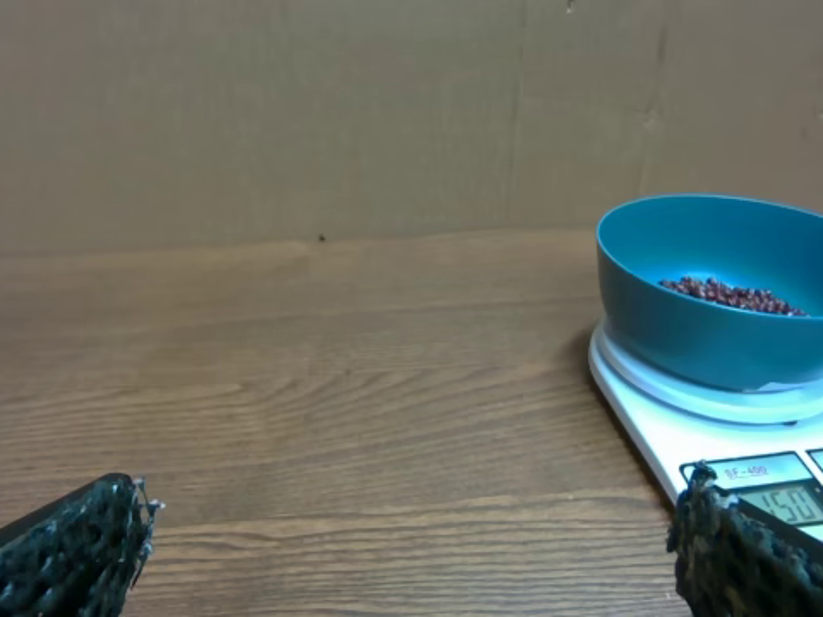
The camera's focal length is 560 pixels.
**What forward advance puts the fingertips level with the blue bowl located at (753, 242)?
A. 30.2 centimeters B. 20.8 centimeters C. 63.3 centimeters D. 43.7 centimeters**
A.

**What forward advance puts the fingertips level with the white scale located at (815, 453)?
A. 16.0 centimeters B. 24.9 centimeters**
A.

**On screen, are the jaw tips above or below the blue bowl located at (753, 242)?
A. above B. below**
B.

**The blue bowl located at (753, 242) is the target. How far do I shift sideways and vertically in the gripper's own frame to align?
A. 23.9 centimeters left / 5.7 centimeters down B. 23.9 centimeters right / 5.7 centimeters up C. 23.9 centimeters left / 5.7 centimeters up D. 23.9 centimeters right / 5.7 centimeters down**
D.

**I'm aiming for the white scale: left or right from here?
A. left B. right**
B.

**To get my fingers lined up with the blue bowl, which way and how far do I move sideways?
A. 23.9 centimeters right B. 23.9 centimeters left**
A.

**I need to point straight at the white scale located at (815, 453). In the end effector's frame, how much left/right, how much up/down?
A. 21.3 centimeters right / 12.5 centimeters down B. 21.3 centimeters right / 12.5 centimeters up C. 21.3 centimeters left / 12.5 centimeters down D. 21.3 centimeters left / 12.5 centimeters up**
A.

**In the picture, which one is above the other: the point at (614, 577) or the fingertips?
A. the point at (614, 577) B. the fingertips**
B.

